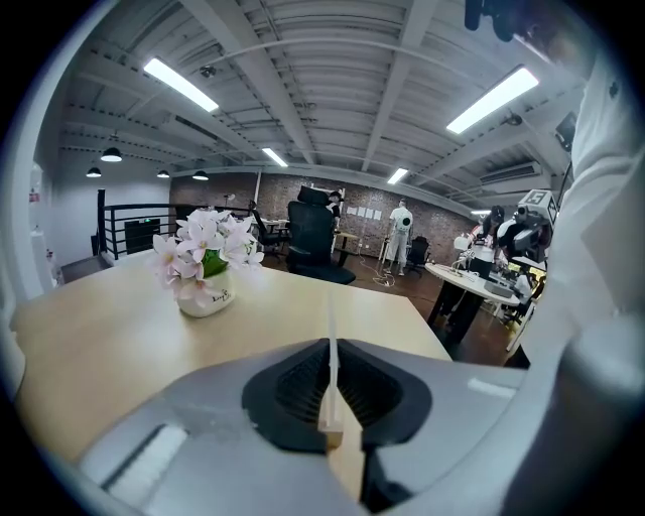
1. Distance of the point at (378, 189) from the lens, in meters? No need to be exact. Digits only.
4.29
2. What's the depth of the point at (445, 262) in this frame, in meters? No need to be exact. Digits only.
4.39
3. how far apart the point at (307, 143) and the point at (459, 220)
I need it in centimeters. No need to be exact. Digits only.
511
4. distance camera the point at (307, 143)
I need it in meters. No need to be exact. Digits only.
3.02
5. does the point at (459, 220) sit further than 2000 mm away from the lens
yep
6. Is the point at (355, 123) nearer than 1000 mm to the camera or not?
nope
